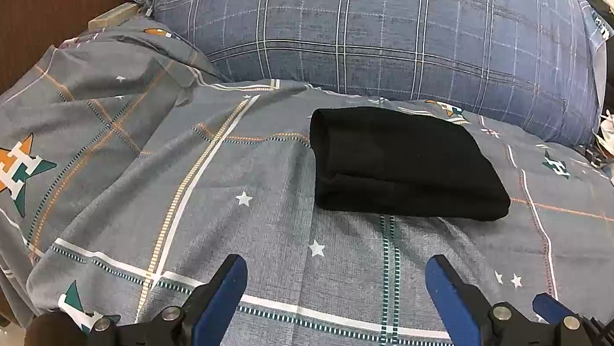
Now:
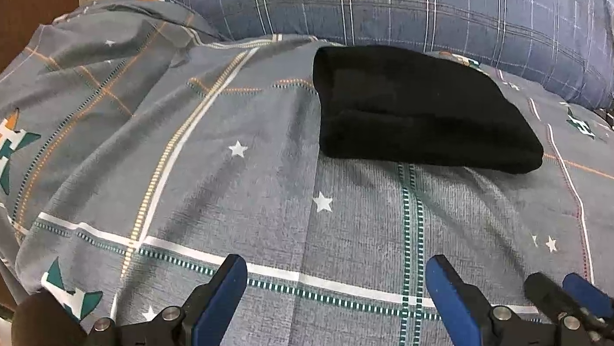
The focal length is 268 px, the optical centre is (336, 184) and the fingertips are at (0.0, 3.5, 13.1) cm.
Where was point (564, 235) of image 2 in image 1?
[529, 272]
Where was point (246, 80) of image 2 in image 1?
[247, 129]
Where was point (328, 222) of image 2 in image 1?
[320, 265]
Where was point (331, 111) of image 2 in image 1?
[326, 174]
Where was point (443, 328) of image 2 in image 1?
out of view
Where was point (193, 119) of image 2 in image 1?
[200, 165]
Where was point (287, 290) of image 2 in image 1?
[287, 319]
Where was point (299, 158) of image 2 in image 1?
[296, 210]
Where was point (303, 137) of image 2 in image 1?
[299, 190]
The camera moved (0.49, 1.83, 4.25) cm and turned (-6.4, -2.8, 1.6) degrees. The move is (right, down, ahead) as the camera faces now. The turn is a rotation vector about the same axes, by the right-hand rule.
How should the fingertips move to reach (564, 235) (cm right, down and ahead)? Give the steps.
Match in image 1: (529, 272)
Lens distortion: too large to triangulate
Depth by eye: about 19.9 cm
Right of the camera: about 23.5 cm
Down from the camera: about 5.3 cm
From the fingertips = (right, down, depth) - fingertips = (23.5, 5.3, 19.9) - (0.0, 3.5, 13.1) = (23.5, 1.8, 6.8) cm
Would closing now pinch that exact spot? no
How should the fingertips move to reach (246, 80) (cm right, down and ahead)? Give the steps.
Match in image 1: (247, 129)
Lens distortion: too large to triangulate
Depth by eye: about 30.8 cm
Right of the camera: about -11.5 cm
Down from the camera: about -13.2 cm
From the fingertips = (right, down, depth) - fingertips = (-11.5, -13.2, 30.8) - (0.0, 3.5, 13.1) = (-11.5, -16.7, 17.7) cm
Would closing now pinch that exact spot? no
